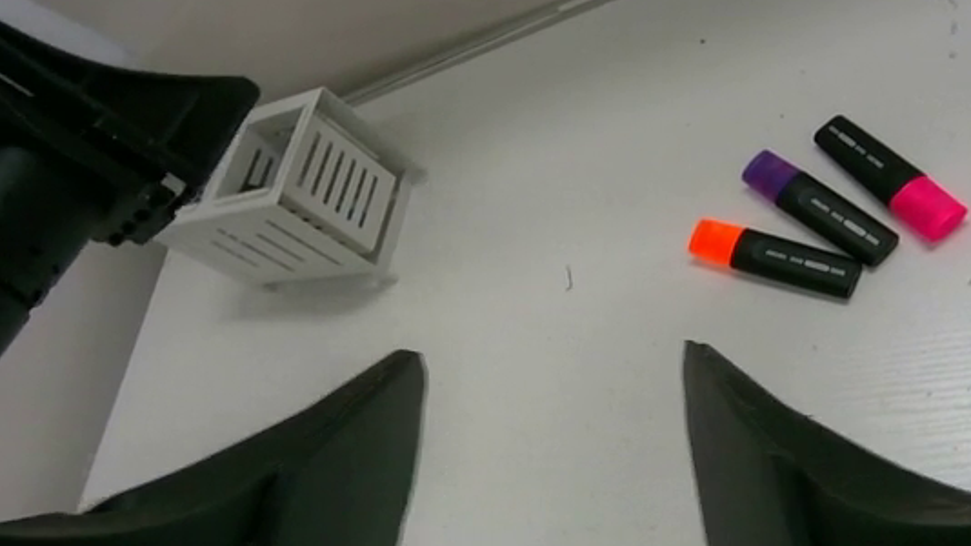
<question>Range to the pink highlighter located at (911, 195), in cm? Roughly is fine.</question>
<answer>40 centimeters.</answer>
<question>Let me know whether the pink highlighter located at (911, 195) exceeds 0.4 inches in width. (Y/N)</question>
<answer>Y.</answer>
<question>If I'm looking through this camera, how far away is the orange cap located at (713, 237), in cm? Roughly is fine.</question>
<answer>45 centimeters.</answer>
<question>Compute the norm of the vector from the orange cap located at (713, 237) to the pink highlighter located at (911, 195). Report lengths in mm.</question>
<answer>116 millimeters.</answer>
